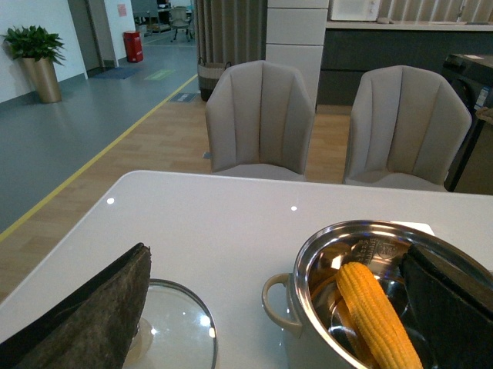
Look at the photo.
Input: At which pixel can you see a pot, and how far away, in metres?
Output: x=309, y=300, 0.329 meters
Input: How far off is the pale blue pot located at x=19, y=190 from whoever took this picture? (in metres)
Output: The camera can't see the pale blue pot from here.
